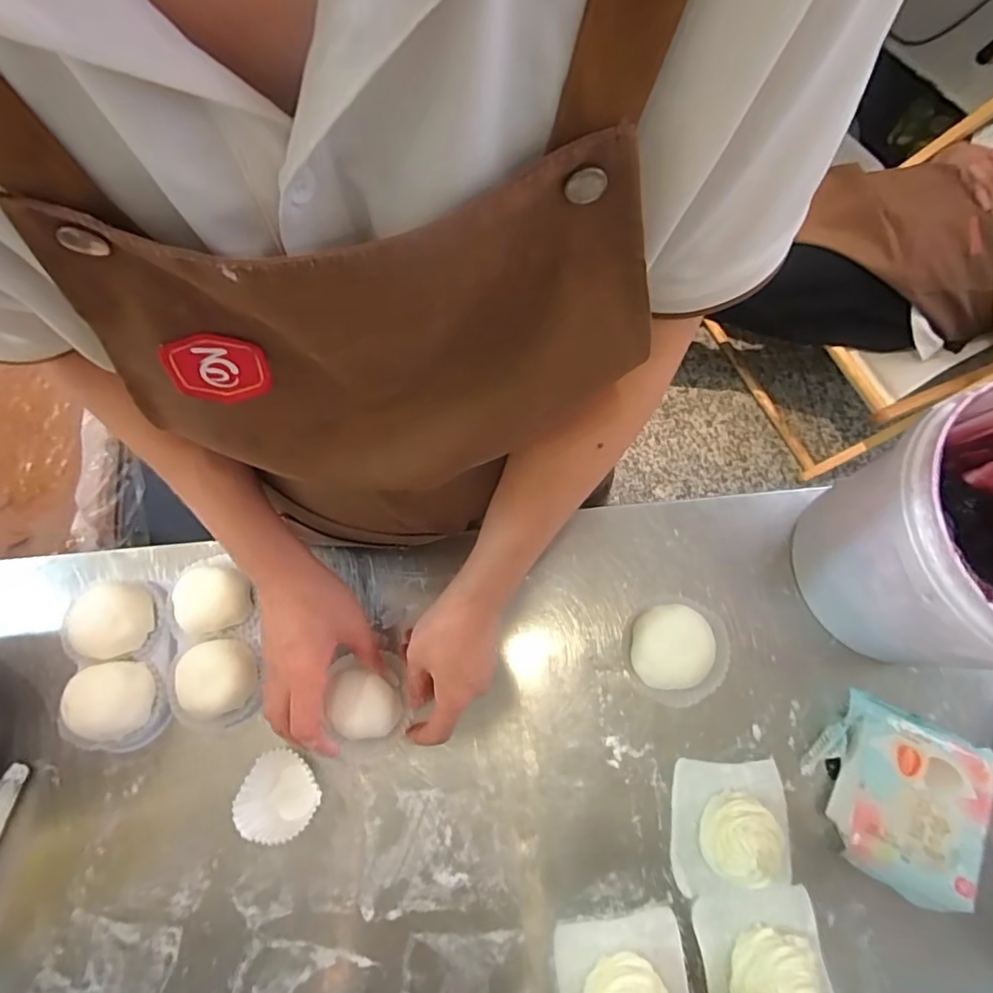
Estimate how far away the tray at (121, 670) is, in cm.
47.1
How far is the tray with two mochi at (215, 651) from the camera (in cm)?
47.2
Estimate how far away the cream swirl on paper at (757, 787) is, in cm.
42.9
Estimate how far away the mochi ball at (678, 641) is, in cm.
47.9
